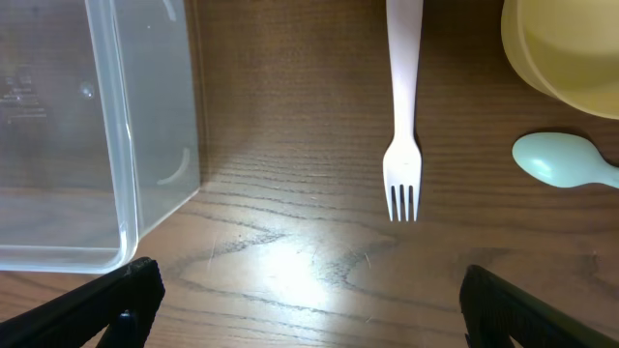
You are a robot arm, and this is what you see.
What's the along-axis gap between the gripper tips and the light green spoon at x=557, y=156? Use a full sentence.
Counting only the direction the gripper points, the light green spoon at x=557, y=156 is ahead of the jaw tips by 11.3cm.

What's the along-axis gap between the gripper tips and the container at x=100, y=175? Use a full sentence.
Counting only the direction the gripper points, the container at x=100, y=175 is ahead of the jaw tips by 15.6cm.

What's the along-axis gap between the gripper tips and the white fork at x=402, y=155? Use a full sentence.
Counting only the direction the gripper points, the white fork at x=402, y=155 is ahead of the jaw tips by 12.7cm.

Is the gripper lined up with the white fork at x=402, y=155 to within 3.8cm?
no

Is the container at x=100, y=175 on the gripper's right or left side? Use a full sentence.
To bring the tool in line with the container at x=100, y=175, nudge it left.

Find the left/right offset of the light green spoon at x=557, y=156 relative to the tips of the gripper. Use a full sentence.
Taken left-right from the claw, the light green spoon at x=557, y=156 is located 15.8cm right.

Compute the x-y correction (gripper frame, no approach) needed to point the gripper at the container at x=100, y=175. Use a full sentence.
In the gripper frame, pointing the fingers straight at the container at x=100, y=175 calls for a shift of 16.8cm left and 3.6cm down.

